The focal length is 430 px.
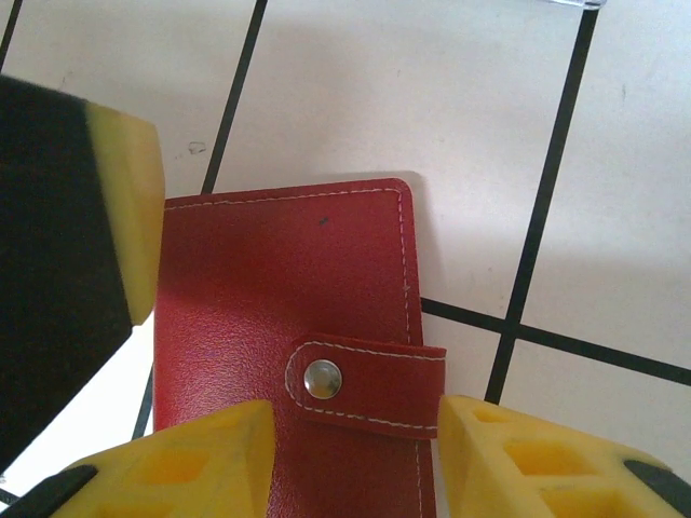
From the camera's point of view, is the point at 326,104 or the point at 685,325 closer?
the point at 685,325

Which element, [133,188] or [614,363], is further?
[614,363]

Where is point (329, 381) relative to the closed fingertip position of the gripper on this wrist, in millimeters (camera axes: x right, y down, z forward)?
(-6, -6, 11)

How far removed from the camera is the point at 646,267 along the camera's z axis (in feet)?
0.36

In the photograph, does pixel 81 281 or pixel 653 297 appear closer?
pixel 81 281

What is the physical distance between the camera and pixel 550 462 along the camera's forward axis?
71 mm

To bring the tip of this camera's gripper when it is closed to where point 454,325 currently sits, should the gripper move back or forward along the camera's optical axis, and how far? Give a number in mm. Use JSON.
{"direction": "forward", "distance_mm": 25}

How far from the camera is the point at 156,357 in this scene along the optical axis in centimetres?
12.3

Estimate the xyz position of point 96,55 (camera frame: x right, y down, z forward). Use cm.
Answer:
(-8.9, -7.5, 15.2)

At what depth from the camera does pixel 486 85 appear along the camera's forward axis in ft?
0.40

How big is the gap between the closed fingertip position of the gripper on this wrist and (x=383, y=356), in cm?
1.7

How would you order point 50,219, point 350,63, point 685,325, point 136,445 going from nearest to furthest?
point 50,219 → point 136,445 → point 685,325 → point 350,63

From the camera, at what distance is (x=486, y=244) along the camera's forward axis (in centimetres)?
11.8

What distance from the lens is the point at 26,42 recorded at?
0.16 m

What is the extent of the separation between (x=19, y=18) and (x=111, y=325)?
16.6 centimetres

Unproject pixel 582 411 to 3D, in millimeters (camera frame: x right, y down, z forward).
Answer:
(62, 38, 110)

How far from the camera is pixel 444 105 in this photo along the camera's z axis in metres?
0.12

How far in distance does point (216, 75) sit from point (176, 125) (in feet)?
0.07

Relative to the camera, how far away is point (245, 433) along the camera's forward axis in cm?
7.4

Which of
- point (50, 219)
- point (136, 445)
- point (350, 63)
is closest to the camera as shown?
point (50, 219)

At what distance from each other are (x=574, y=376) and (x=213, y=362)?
3.78 inches

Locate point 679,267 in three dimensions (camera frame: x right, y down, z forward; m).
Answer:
(0.086, 0.001, 0.108)

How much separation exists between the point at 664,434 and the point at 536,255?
54 millimetres

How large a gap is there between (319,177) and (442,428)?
7.9 cm

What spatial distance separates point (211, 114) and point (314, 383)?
94mm

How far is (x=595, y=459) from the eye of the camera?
0.06 meters

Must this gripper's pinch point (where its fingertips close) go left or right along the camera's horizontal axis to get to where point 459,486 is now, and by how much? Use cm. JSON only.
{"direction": "right", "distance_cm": 1.9}
